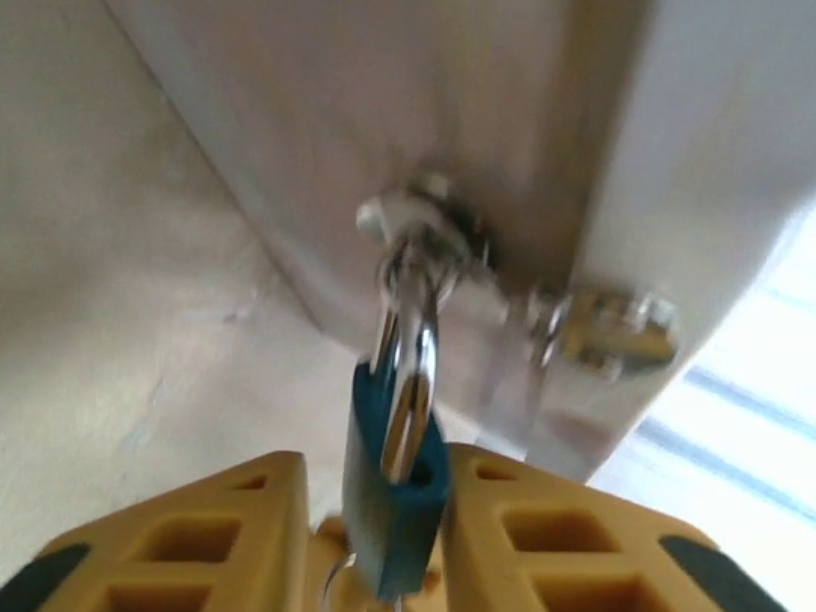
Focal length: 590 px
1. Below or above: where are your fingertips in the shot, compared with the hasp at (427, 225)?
below
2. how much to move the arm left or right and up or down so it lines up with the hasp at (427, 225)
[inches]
right by 0.3 in, then up by 1.6 in
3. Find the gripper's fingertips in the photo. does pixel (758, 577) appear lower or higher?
lower
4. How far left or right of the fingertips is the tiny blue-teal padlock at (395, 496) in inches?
right by 0.1 in
